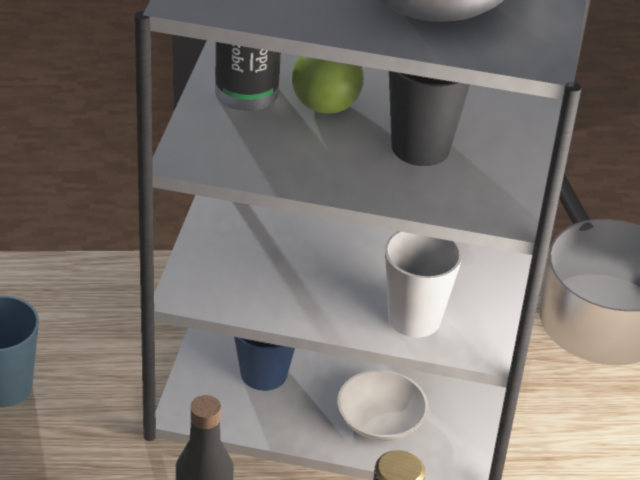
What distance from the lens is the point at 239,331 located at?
1.724 metres

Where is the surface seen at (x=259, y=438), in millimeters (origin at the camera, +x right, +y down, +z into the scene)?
(-69, 228, 1853)

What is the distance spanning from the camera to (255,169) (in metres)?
1.623

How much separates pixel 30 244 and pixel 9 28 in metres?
0.757

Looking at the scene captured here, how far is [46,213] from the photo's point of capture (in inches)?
128.29

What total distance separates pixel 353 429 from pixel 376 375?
8.9cm

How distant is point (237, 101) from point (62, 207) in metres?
1.648

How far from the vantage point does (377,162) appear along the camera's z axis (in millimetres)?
1643

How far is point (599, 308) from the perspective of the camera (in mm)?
1938

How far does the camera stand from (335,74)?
1652mm

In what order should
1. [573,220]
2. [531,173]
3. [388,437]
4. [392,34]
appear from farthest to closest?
[573,220], [388,437], [531,173], [392,34]

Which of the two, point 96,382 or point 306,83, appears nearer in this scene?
point 306,83

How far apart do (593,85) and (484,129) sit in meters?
2.073

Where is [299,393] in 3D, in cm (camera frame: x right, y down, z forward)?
(-2.4, 18.1, 190.9)

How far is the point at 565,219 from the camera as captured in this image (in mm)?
3339

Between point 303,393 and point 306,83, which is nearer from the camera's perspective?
point 306,83

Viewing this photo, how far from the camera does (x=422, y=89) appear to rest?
61.62 inches
